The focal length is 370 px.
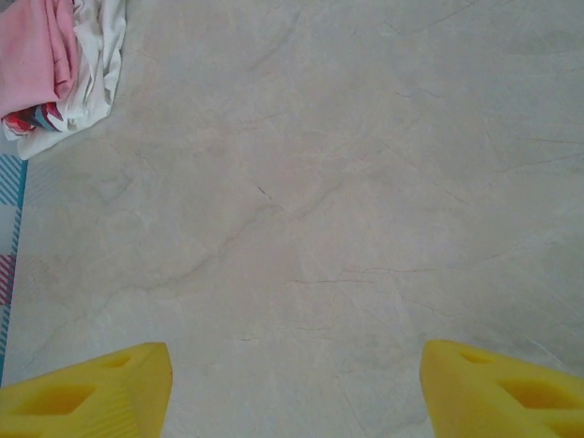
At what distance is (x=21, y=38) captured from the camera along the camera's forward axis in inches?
17.59

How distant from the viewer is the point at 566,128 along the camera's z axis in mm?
175

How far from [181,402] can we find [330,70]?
0.29m

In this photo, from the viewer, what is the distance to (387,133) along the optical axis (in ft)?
0.75

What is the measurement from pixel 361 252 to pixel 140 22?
15.16 inches

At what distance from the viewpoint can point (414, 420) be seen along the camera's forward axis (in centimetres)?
20.0

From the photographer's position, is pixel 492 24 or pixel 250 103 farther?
pixel 250 103

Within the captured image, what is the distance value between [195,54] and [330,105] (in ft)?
0.57

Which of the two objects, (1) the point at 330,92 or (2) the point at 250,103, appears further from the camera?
(2) the point at 250,103

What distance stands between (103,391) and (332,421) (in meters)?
0.20

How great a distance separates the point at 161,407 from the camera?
8.8 cm

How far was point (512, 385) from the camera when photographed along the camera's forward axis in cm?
7.0

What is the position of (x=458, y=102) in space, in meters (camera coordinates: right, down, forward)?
(0.093, -0.065, 0.206)

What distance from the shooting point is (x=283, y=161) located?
27.6cm

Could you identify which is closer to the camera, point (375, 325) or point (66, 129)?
point (375, 325)

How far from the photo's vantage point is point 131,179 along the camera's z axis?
1.312ft

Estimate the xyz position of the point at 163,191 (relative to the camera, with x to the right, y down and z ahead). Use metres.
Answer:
(-0.126, -0.027, 0.362)

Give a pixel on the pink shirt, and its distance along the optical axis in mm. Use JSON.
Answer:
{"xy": [30, 46], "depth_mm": 433}
